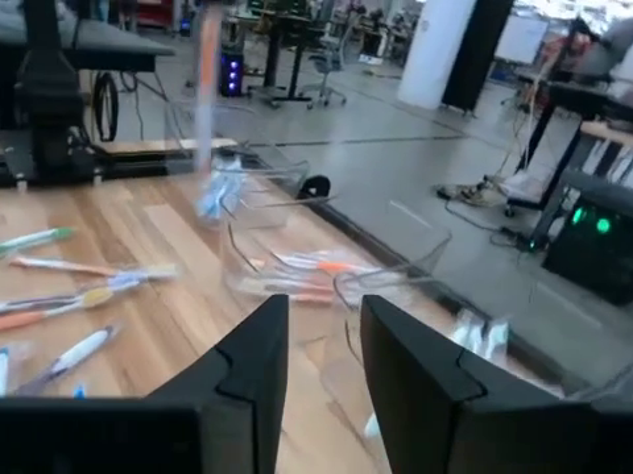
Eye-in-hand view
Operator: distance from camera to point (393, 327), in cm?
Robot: 8.6 cm
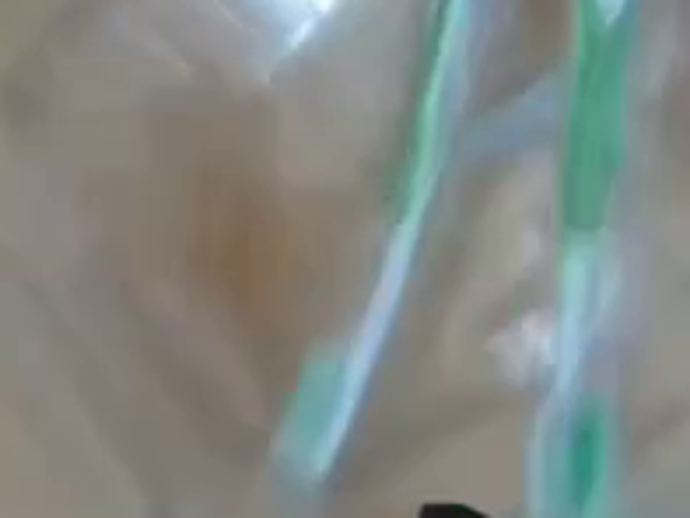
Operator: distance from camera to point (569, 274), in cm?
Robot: 31.6 cm
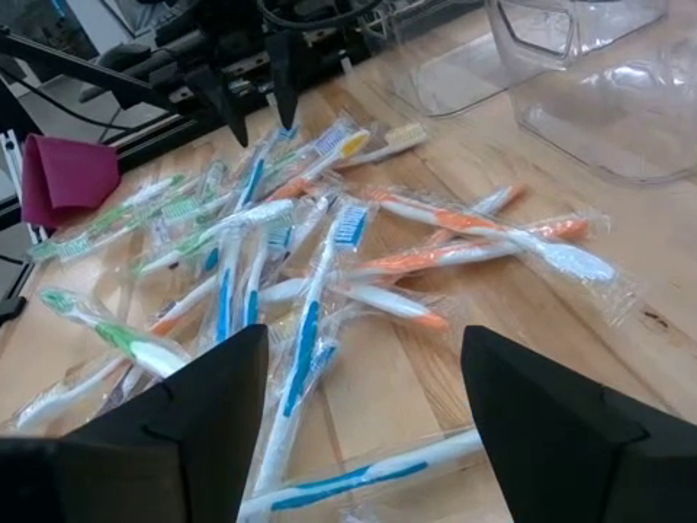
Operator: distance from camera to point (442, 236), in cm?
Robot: 28.0 cm
